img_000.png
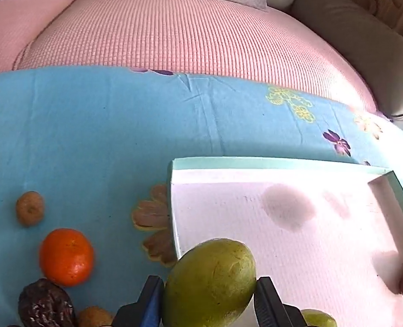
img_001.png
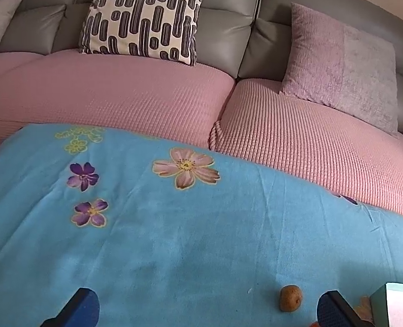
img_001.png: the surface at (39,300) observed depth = 0.176 m.
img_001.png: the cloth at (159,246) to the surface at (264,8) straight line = 0.986 m.
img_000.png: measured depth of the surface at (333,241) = 0.225 m.
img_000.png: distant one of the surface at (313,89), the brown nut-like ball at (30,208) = The surface at (313,89).
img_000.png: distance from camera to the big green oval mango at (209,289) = 0.094 m.
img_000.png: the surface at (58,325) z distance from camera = 0.114 m.
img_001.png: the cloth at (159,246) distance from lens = 0.252 m.
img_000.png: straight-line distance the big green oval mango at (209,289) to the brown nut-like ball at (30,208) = 0.149 m.
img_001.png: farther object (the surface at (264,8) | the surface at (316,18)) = The surface at (264,8).
